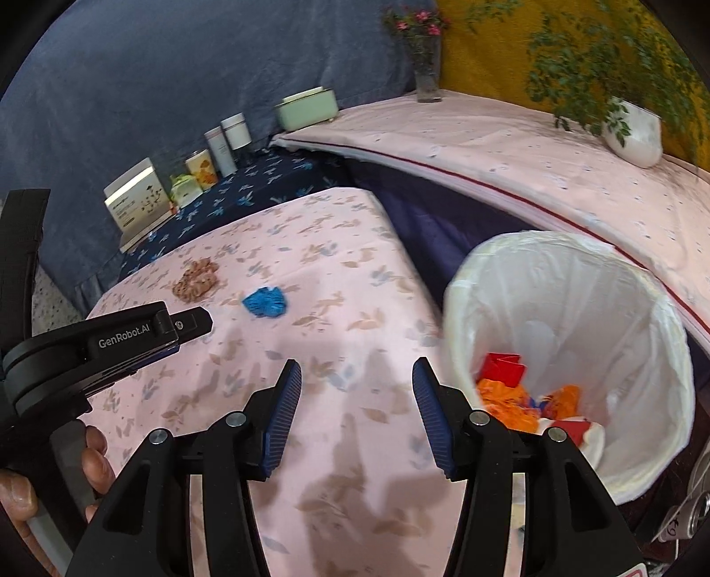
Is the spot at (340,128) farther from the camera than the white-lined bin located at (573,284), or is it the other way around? The spot at (340,128)
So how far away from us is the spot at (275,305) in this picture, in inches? 9.9 in
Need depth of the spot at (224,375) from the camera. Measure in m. 0.221 m
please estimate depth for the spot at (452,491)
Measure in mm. 124 mm
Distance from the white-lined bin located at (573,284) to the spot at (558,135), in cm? 42.4 cm
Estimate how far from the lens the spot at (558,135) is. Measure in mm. 401 mm
